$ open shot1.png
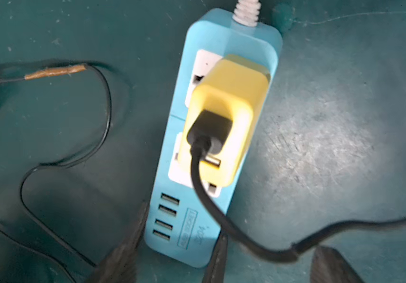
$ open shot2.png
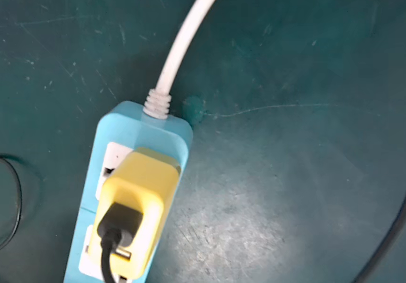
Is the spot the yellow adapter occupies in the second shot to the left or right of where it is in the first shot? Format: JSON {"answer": "left"}
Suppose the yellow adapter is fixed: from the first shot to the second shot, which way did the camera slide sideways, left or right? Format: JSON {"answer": "right"}
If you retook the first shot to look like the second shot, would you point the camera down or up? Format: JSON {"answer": "up"}
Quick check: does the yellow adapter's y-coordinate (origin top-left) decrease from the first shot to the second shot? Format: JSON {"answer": "no"}
